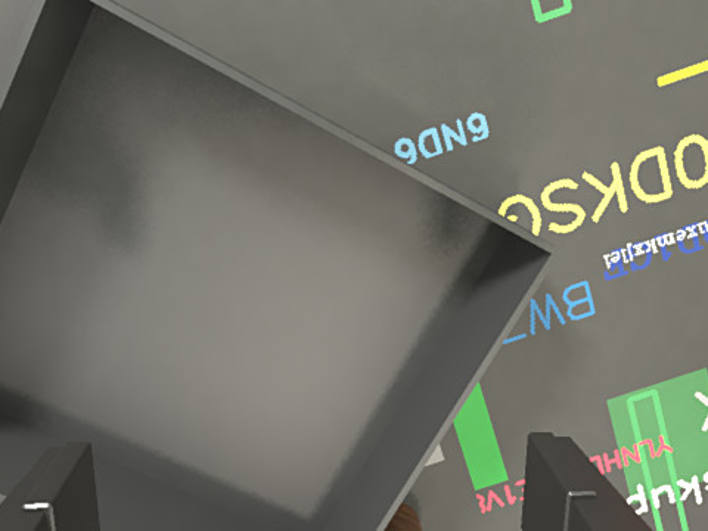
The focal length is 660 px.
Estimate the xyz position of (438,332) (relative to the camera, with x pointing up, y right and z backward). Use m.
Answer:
(-0.027, 0.034, -0.269)

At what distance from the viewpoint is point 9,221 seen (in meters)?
0.242

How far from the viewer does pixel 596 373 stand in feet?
0.929

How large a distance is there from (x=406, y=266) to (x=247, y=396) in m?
0.083

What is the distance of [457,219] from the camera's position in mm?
257

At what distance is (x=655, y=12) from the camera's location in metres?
0.247

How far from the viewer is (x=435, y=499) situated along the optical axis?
0.292m

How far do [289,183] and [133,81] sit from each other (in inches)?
2.61

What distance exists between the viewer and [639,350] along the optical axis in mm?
282

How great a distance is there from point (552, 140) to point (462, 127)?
0.035 m

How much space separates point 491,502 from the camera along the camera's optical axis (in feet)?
0.968

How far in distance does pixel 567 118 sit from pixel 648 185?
43 millimetres

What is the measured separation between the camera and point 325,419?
0.899ft

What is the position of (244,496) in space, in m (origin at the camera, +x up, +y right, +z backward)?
(-0.098, -0.047, -0.280)

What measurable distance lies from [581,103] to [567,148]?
0.055ft

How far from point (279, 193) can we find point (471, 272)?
0.266ft

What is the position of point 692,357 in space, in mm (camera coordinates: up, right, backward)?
(-39, 142, -285)

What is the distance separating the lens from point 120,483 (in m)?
0.260
